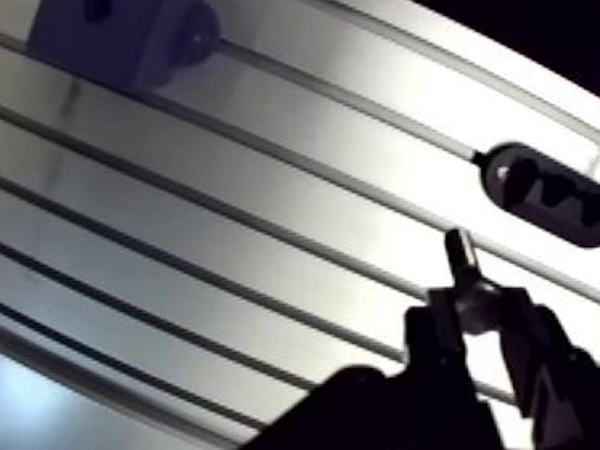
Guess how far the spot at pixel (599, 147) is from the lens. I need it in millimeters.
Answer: 376 mm
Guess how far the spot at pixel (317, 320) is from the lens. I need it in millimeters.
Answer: 434 mm
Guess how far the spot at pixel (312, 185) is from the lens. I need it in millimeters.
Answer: 403 mm
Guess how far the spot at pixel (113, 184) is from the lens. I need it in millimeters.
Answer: 416 mm
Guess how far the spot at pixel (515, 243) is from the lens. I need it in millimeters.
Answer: 400 mm
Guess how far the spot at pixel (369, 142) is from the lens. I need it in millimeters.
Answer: 392 mm
